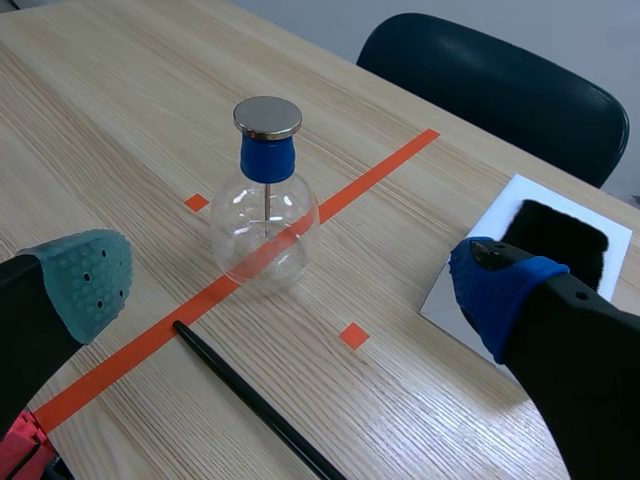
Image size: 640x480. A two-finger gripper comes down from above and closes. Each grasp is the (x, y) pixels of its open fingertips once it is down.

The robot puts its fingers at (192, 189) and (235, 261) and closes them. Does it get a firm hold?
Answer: No

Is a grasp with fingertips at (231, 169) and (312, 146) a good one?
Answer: Yes

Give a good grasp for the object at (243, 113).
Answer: [[220, 162], [314, 164]]

